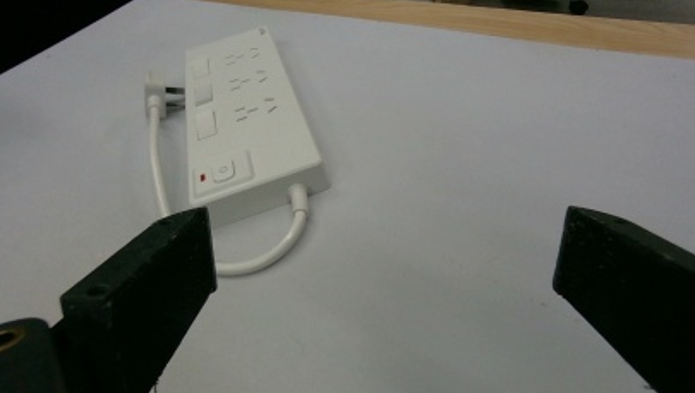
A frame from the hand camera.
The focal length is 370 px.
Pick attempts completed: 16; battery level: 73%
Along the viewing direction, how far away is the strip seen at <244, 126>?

265 mm

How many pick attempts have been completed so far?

16 pick attempts have been completed.

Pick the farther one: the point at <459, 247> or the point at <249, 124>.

the point at <249, 124>

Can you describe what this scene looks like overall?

A white power strip with its cord and plug lies on a plain, pale tabletop. The two dark jaws of a gripper reach in from the left and right sides, and a light wooden edge runs along the far side of the table.

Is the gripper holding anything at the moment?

No, the jaws are open with nothing held between them.

